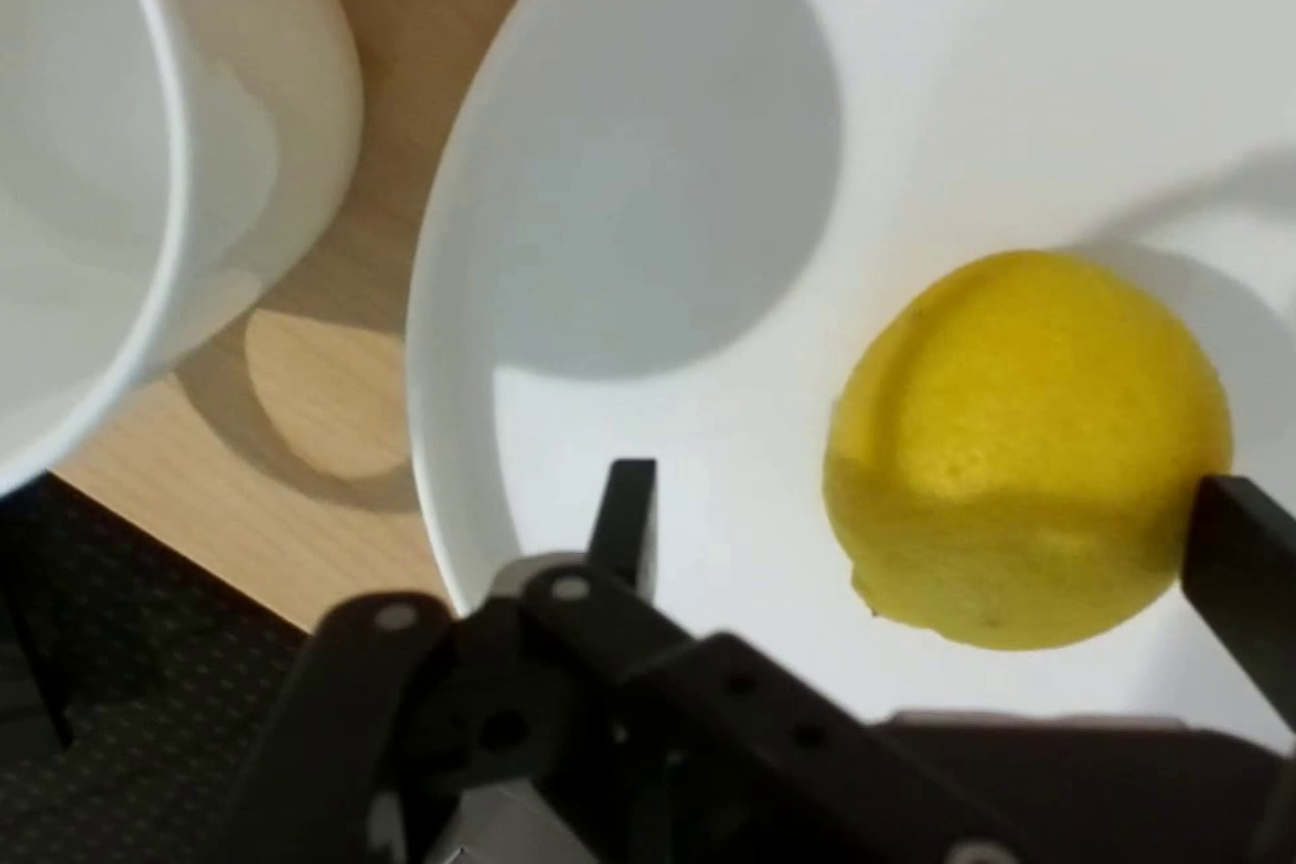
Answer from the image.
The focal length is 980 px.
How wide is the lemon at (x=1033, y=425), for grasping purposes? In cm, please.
~6.1cm
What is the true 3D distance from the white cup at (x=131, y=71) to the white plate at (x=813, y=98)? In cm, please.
~12.4cm
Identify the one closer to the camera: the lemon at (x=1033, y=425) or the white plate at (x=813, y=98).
the lemon
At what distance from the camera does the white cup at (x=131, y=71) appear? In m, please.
~0.176m
